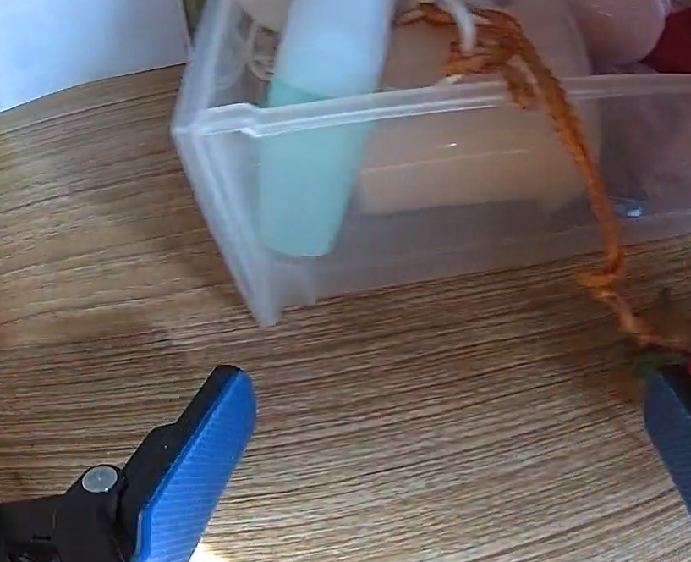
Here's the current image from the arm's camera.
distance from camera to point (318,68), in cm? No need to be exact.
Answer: 11 cm.
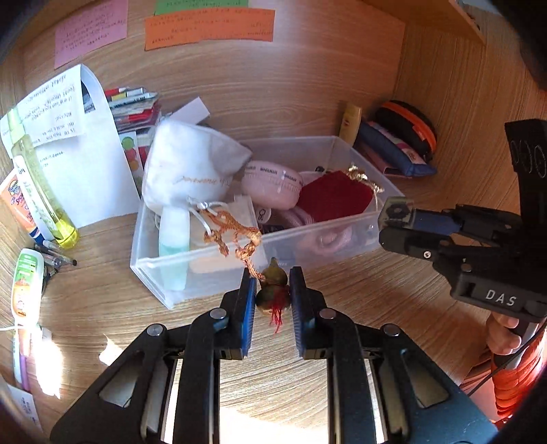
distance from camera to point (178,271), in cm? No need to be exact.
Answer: 14 cm.
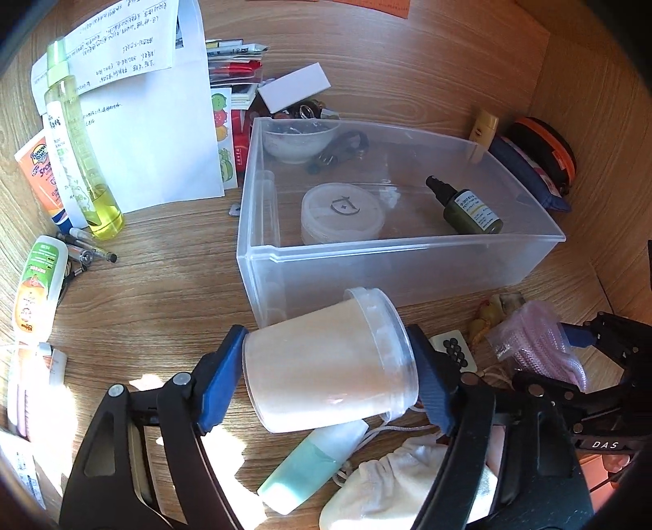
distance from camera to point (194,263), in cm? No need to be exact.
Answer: 18 cm.
